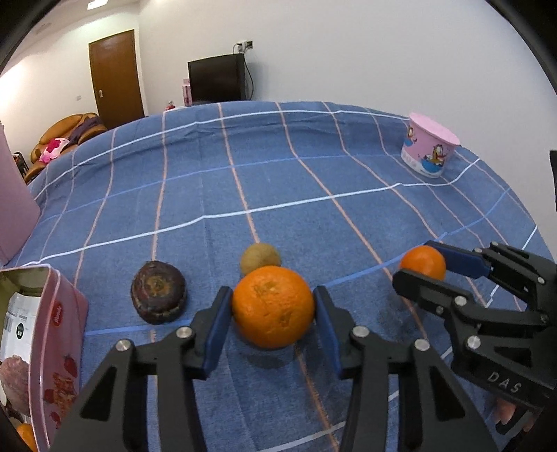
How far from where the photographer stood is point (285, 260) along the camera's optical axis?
0.16 m

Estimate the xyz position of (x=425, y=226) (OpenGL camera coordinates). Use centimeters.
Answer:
(16.5, 1.3, -18.6)

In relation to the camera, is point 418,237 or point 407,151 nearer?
point 418,237

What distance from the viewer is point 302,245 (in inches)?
6.66

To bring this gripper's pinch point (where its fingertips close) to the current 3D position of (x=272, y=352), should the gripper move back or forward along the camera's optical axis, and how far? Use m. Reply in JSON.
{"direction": "back", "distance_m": 0.018}

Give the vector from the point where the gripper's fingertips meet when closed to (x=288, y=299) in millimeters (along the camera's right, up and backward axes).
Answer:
(8, 4, 30)

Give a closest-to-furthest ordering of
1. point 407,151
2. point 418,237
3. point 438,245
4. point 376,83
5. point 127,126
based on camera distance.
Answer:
1. point 438,245
2. point 418,237
3. point 127,126
4. point 407,151
5. point 376,83

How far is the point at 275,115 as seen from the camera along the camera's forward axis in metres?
0.28

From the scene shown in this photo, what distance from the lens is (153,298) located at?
11.0cm

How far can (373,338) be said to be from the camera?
0.234 feet

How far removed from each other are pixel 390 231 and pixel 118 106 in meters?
4.41

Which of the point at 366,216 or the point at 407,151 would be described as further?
the point at 407,151

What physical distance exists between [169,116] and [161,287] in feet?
0.89

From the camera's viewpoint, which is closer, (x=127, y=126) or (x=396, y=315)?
(x=396, y=315)

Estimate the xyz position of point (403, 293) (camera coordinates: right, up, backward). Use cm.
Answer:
(8.1, -3.4, -11.1)

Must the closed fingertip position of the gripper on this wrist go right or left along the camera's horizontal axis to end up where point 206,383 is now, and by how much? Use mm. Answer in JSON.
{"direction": "left", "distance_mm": 38}

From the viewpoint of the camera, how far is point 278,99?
1228 mm

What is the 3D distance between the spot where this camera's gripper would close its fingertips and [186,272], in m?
0.07

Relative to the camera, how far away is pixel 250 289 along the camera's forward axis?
0.11 metres

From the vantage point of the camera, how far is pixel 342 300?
136 mm

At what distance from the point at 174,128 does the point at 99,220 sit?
16.5 cm

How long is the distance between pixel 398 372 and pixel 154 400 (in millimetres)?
130

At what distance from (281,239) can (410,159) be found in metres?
0.29

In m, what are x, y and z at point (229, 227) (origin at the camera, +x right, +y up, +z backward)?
(-0.037, 0.009, -0.181)

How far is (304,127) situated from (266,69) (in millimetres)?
1292

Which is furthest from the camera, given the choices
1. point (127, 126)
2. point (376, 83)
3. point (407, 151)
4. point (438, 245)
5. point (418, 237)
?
point (376, 83)

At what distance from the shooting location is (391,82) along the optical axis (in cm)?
68.1
